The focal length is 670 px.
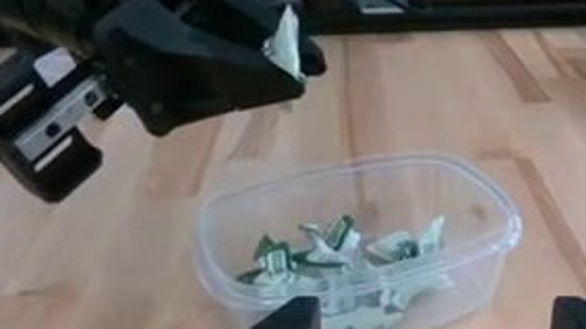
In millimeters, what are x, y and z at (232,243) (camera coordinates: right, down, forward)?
(-29, 40, 348)

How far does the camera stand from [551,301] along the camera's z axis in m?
0.313

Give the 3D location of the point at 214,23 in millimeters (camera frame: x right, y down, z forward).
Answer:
(-28, -52, 262)

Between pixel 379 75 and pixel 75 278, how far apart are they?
333 millimetres

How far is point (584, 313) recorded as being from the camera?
9.1cm

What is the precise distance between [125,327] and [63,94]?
0.376ft

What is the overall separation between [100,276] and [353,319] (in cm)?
14.8

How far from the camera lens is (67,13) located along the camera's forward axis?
26.3cm

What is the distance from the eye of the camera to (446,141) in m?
0.478

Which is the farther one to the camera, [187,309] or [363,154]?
[363,154]

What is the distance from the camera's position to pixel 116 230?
407mm

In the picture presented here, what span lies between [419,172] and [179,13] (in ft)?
0.530

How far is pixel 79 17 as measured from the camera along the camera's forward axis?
0.865 feet

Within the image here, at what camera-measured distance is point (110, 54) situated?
0.842 ft

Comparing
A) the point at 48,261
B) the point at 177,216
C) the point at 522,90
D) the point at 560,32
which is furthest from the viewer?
the point at 560,32

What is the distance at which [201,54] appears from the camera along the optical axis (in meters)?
0.238

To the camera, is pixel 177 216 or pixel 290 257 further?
pixel 177 216
